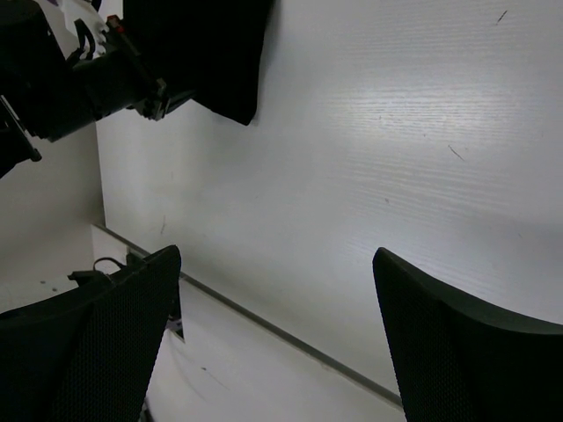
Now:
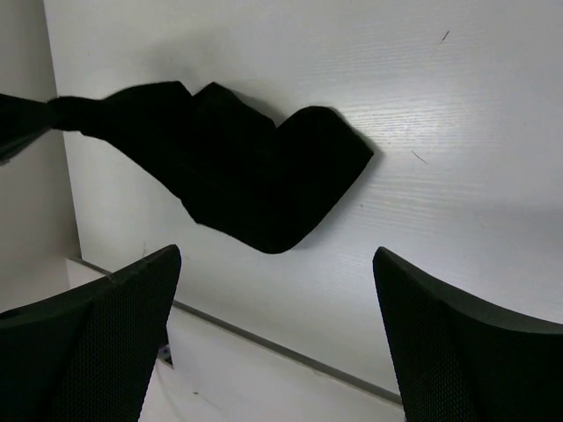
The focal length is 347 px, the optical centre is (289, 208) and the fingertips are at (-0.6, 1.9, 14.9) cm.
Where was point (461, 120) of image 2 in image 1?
[508, 114]
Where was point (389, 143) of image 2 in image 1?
[423, 135]
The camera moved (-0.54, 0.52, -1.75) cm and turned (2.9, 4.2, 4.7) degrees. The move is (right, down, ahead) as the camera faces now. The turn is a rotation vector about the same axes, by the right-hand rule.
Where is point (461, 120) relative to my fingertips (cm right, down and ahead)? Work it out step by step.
Match in image 1: (508, 114)
Lens distortion: small
Corrected for the turn = (508, 114) rotated by (-2.9, -4.2, -4.7) degrees = (464, 120)
Disparity in x = 464 - 461 = 3 px, too small to triangulate
Depth by eye ~ 27.7 cm
Right of the camera ~ 13.9 cm
Down from the camera ~ -7.2 cm
From the fingertips = (right, down, depth) - fingertips = (13.9, -7.2, 27.7) - (-0.6, 1.9, 14.9) = (14.5, -9.1, 12.8) cm
Between the fingers? no
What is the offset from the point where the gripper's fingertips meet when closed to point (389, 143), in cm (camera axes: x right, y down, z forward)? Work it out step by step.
Match in image 1: (423, 135)
Lens distortion: small
Corrected for the turn = (423, 135) rotated by (-2.9, -4.2, -4.7) degrees = (388, 145)
Disparity in y = 145 - 143 = 2 px, too small to triangulate
Depth by eye ~ 31.6 cm
Right of the camera = (x - centre x) * depth / focal length = (389 - 289) * 31.6 / 347 = 9.1 cm
Down from the camera = (y - centre y) * depth / focal length = (143 - 208) * 31.6 / 347 = -5.9 cm
From the fingertips = (right, down, depth) - fingertips = (9.1, -5.9, 31.6) - (-0.6, 1.9, 14.9) = (9.7, -7.8, 16.7) cm
Between the fingers? no
